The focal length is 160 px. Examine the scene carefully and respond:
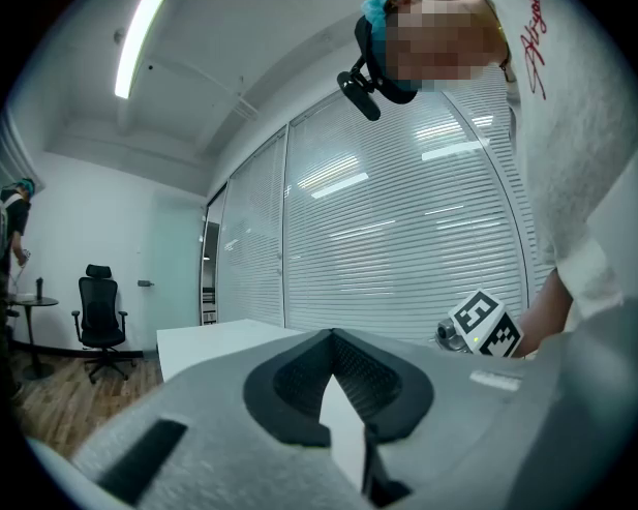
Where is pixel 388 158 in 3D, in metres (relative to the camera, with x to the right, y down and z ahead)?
(0.326, -0.464, 0.630)

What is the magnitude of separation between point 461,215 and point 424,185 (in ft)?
0.64

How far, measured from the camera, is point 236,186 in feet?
5.34

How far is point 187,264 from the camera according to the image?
2.07 m

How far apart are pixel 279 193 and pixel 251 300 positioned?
0.81 m

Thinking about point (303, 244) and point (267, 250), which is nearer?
point (303, 244)

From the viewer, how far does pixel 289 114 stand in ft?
3.90

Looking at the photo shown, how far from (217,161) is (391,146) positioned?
10.747 feet

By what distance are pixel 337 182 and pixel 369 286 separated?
0.56 metres

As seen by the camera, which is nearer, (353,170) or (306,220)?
(353,170)

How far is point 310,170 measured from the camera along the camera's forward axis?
3.008ft

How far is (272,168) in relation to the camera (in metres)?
1.20

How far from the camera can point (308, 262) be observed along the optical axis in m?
0.83

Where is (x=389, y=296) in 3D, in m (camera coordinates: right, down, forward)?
(0.280, 0.167, 0.571)

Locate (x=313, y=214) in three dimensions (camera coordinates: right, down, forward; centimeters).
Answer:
(-3.0, -22.7, 85.2)

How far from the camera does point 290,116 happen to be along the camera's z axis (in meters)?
1.16

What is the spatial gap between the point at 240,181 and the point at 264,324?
1538 mm

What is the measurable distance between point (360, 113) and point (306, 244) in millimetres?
899

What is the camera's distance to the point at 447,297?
441 millimetres

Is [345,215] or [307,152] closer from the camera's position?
[345,215]

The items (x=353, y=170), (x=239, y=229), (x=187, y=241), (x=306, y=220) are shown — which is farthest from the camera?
(x=187, y=241)

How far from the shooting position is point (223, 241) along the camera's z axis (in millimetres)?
1572

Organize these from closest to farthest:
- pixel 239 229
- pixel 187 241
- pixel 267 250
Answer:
1. pixel 267 250
2. pixel 239 229
3. pixel 187 241
